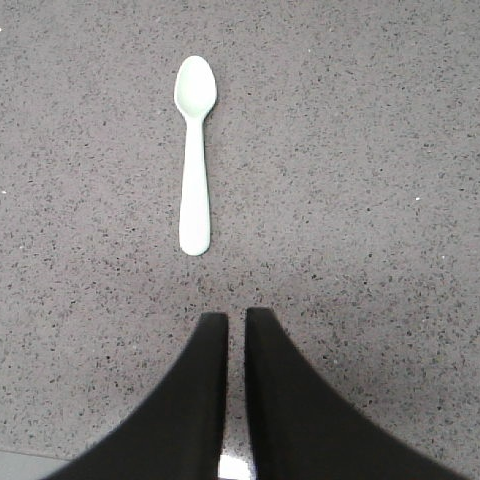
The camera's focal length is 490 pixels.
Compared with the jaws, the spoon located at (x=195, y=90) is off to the left.
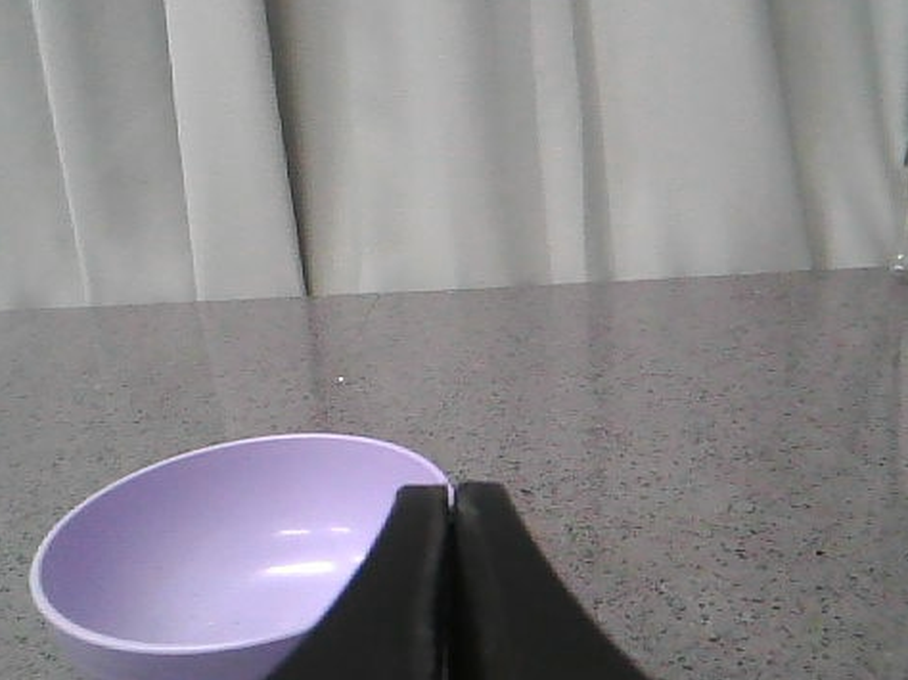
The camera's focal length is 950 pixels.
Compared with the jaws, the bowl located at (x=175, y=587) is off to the left.
